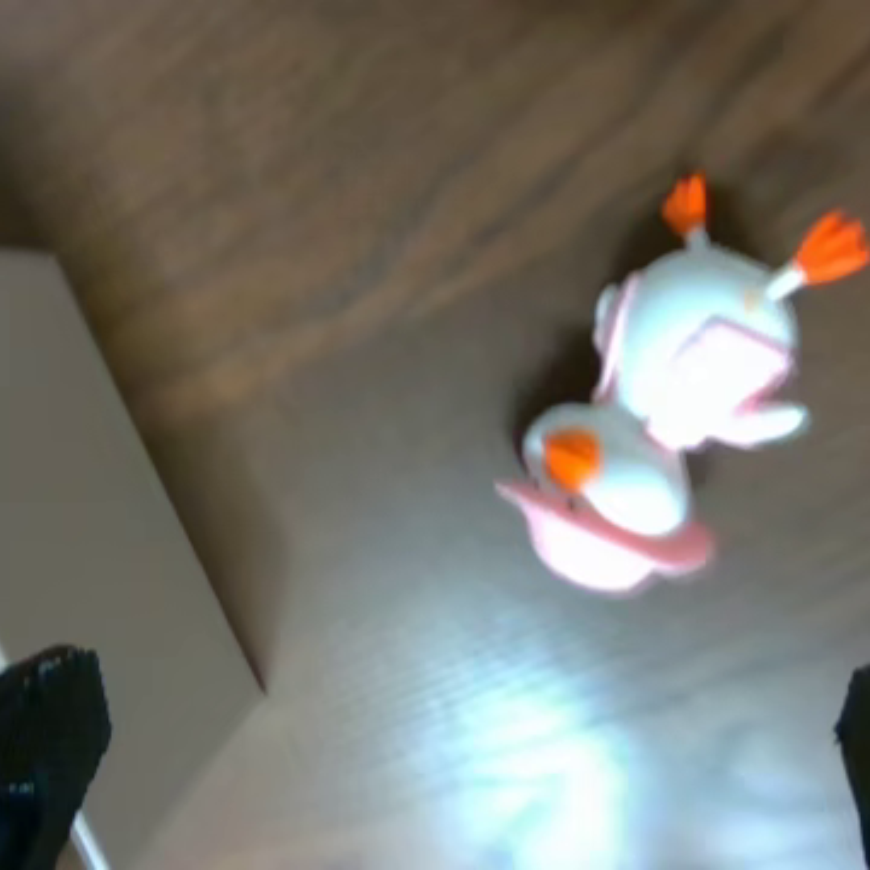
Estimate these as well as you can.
> gripper pushed 20 centimeters where it points... still short of the orange blob at (573,450)?
[A] No
[B] Yes
[A] No
> Should you shift left or right to be lined up with the orange blob at (573,450)?
[A] left
[B] right
[B] right
